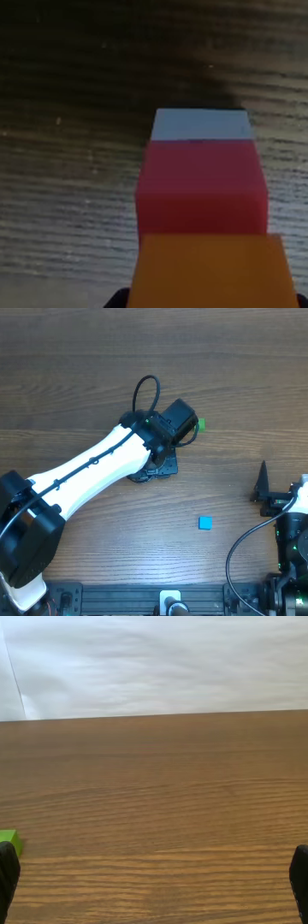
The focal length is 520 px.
[request] What's the distance to pixel (x=0, y=16) from the camera position (millimetres)? Roughly is fine. Answer in JSON.
[reply] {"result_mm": 141}
[request] Say the depth of pixel (x=67, y=0). Answer in millimetres. Roughly is fine. Answer in JSON.
[reply] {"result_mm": 139}
[request] I want to know how far pixel (x=67, y=0) is from the red cube located at (x=202, y=190). Answer in millimetres. Roughly is fine. Answer in JSON.
[reply] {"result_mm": 67}
